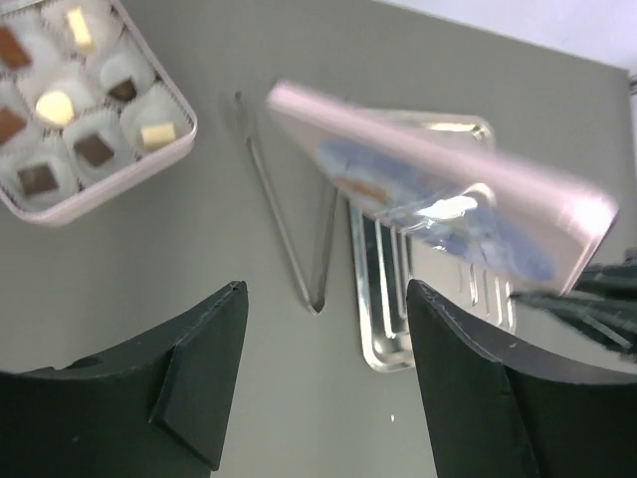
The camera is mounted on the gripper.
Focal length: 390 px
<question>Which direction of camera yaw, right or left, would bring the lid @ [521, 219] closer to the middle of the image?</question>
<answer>Right.</answer>
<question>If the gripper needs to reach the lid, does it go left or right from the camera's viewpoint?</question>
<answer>Right.</answer>
